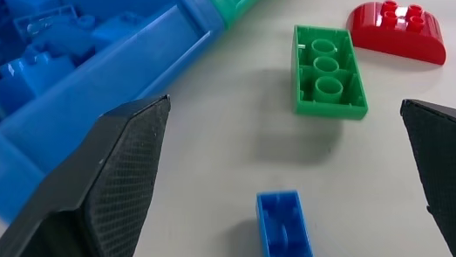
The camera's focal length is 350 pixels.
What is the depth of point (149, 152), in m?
0.086
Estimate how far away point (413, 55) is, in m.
0.225
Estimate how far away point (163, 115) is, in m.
0.101
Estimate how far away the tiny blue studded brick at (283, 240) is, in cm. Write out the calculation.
Real span ≈ 1.7 cm
Opposite edges: (262, 244), (308, 237)
Span in the image = √((308 − 262)² + (244 − 237)²) = 47 px
Depth = focal length × real span ÷ span in the image = 350 × 1.7 ÷ 47 = 12.7 cm
